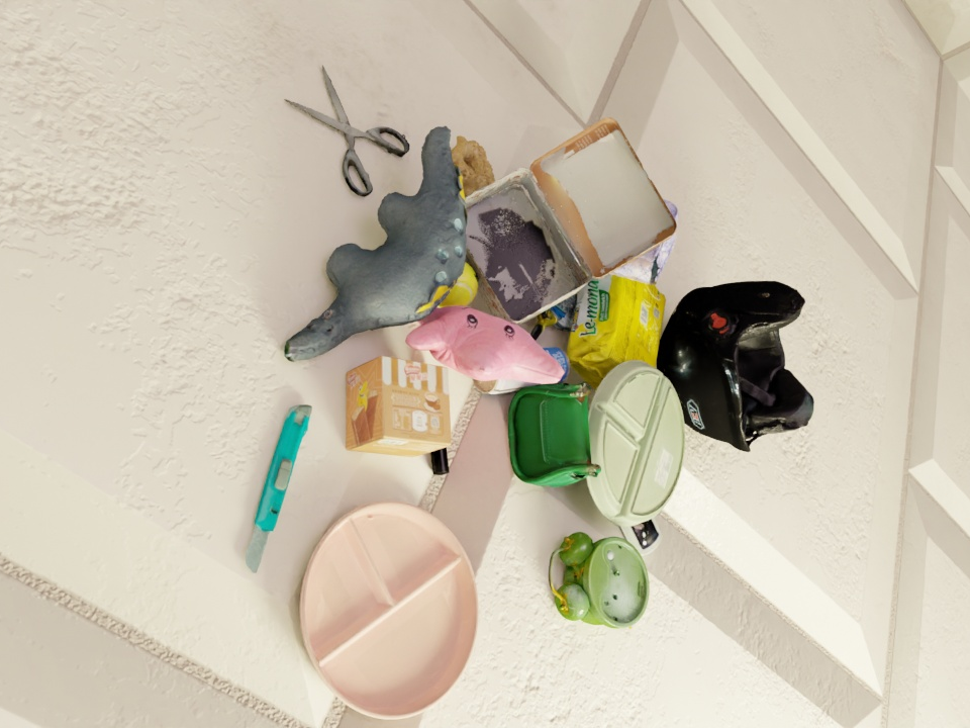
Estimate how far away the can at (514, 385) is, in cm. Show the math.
Edges: (474, 382), (569, 363)
True size ≈ 12.7 cm
Size in pixels = √((569 - 474)² + (382 - 363)²) = 97 px
Focal length ≈ 930 px
Distance from the camera = focal length · true size / size in pixels = 930 · 12.7 / 97 = 121.8 cm
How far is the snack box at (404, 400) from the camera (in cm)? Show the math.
Edges: (345, 406), (449, 406)
True size ≈ 11.9 cm
Size in pixels = 449 - 345 = 104 px
Distance from the camera = focal length · true size / size in pixels = 930 · 11.9 / 104 = 106.4 cm
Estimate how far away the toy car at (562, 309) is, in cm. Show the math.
Edges: (543, 320), (577, 296)
True size ≈ 5.9 cm
Size in pixels = √((577 - 543)² + (320 - 296)²) = 42 px
Distance from the camera = focal length · true size / size in pixels = 930 · 5.9 / 42 = 130.6 cm
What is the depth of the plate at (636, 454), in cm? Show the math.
Edges: (638, 360), (630, 527)
True size ≈ 23.0 cm
Size in pixels = √((638 - 630)² + (527 - 360)²) = 167 px
Distance from the camera = focal length · true size / size in pixels = 930 · 23.0 / 167 = 128.1 cm
